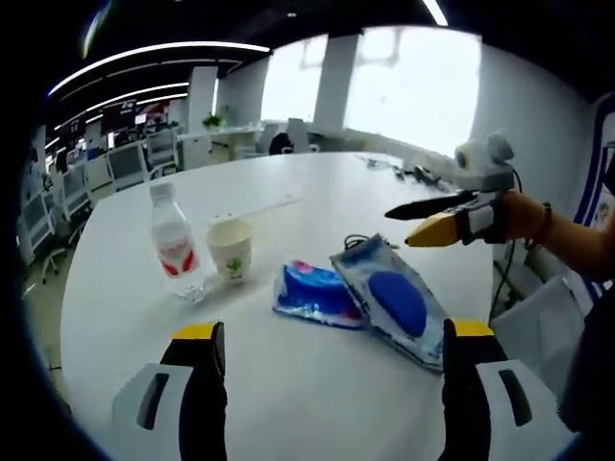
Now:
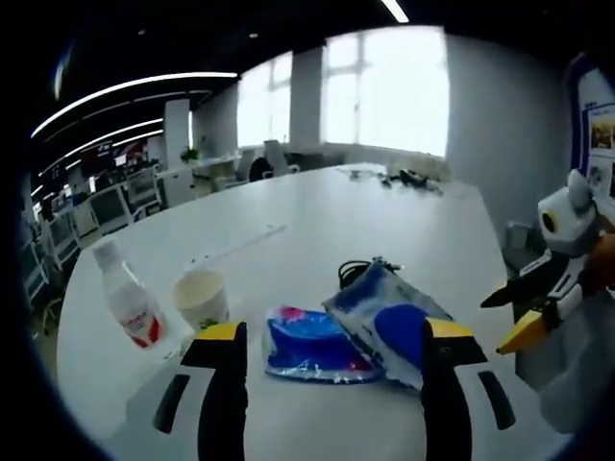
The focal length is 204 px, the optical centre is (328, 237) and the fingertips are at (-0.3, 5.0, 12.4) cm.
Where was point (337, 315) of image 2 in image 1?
[340, 267]
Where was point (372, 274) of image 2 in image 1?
[372, 244]
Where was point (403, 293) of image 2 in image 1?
[394, 264]
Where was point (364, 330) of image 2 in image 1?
[359, 283]
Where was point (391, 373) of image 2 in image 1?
[375, 320]
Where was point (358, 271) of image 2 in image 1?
[361, 243]
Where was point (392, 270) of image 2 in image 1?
[390, 247]
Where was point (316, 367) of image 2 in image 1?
[316, 308]
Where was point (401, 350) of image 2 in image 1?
[386, 305]
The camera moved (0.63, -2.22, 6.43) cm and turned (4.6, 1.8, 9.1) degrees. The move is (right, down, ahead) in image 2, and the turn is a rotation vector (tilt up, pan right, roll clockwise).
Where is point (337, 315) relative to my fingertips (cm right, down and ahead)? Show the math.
In image 1: (340, 267)
Lens distortion: too large to triangulate
Depth ≈ 20.3 cm
Right of the camera ≈ 0.9 cm
Down from the camera ≈ 8.2 cm
Offset = (right, down, depth) − fingertips = (0.9, 8.2, 20.3) − (-0.3, 5.0, 12.4) = (1.2, 3.2, 7.9) cm
Between the fingers? no
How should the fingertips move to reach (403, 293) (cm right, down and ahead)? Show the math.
In image 1: (394, 264)
Lens distortion: too large to triangulate
Depth ≈ 24.8 cm
Right of the camera ≈ 9.8 cm
Down from the camera ≈ 7.4 cm
Offset = (right, down, depth) − fingertips = (9.8, 7.4, 24.8) − (-0.3, 5.0, 12.4) = (10.1, 2.4, 12.4) cm
Between the fingers? no
